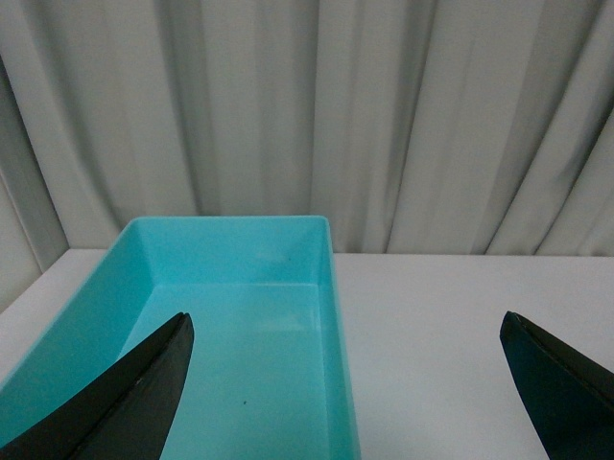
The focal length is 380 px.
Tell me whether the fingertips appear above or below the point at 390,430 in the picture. above
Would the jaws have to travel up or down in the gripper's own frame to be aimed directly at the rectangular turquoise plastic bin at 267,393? down
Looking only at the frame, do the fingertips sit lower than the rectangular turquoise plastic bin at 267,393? no
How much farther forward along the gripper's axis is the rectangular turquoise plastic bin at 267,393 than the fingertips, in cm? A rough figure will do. 17 cm
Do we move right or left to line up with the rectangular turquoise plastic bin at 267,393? left
